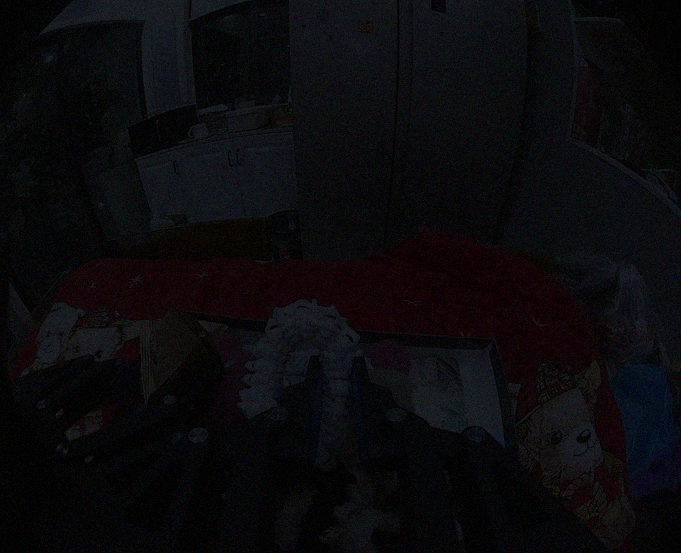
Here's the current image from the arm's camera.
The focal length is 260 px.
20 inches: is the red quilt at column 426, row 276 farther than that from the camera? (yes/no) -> No.
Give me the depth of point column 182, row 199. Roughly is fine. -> It's 60 inches away.
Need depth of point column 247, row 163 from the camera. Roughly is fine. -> The camera is 53 inches from point column 247, row 163.
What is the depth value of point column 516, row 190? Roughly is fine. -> That's 34 inches.
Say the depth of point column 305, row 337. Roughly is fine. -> The depth is 5 inches.
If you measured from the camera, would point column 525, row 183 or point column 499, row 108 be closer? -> Closer: point column 499, row 108
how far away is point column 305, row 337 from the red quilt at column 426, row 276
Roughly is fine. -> My estimate is 9 inches.
